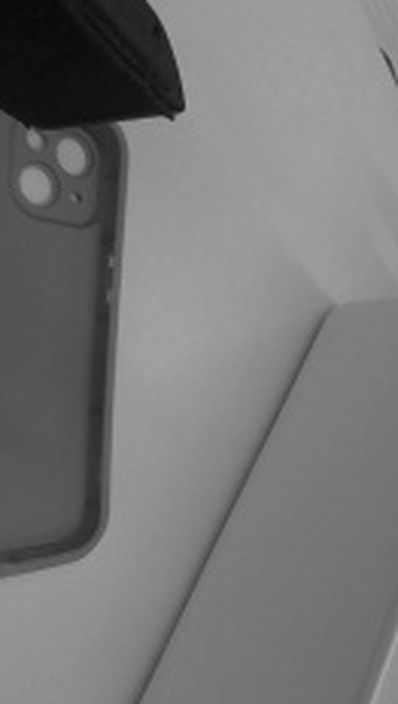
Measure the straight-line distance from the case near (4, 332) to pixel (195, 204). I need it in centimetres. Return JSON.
{"value_cm": 9.9}

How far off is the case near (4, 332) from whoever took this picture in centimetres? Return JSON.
{"value_cm": 21.0}

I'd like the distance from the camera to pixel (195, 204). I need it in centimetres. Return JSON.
{"value_cm": 26.8}

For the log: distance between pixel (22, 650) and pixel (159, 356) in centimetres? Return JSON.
{"value_cm": 11.4}

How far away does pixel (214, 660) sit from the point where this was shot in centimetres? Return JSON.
{"value_cm": 23.5}

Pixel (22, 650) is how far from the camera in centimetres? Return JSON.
{"value_cm": 21.8}

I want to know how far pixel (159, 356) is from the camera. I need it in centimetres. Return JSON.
{"value_cm": 25.6}

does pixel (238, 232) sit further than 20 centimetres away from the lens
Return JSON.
{"value": true}

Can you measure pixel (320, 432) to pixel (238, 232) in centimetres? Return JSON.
{"value_cm": 9.2}

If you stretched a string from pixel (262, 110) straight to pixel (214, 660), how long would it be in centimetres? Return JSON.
{"value_cm": 22.7}

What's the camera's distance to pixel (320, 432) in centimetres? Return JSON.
{"value_cm": 27.3}

